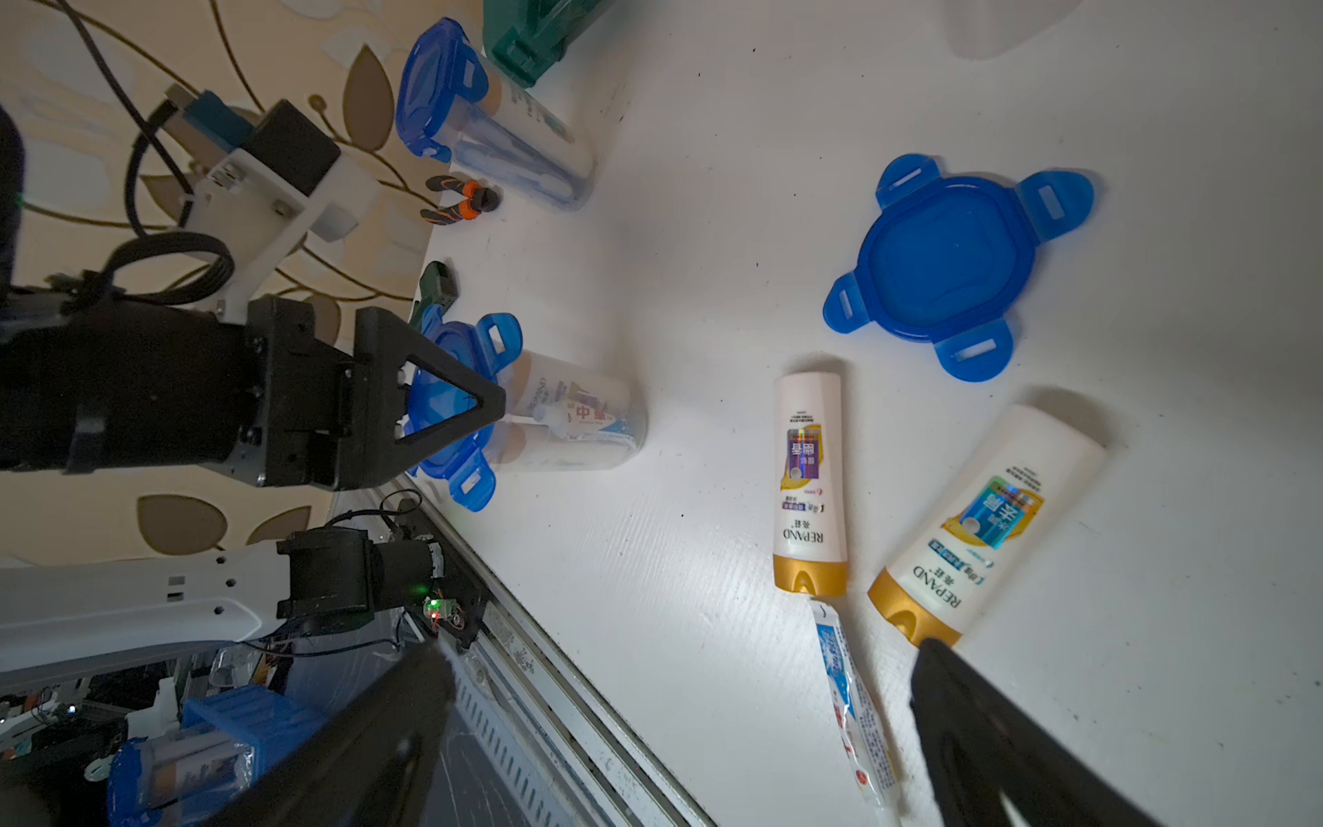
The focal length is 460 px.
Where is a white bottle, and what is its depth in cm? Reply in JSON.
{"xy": [1036, 463], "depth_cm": 20.4}
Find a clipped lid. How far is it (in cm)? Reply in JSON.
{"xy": [443, 67], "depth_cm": 32.5}
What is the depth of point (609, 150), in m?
0.424
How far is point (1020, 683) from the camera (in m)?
0.219
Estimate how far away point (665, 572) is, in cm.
33.8
